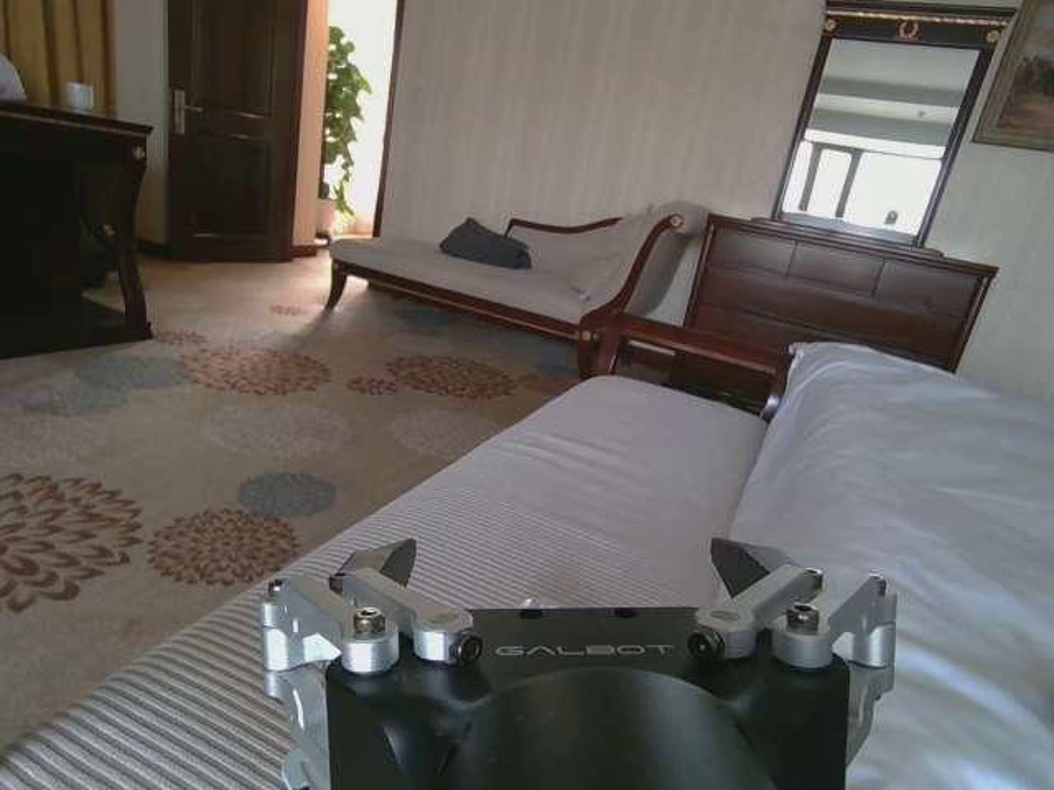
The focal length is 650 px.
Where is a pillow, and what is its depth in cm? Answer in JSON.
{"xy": [473, 242], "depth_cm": 340.4}
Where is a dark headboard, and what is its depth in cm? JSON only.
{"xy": [778, 283], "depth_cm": 279.0}
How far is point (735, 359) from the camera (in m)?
1.517
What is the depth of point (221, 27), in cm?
348.9
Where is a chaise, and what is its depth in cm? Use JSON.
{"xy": [595, 272], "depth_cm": 298.6}
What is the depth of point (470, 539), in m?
0.776
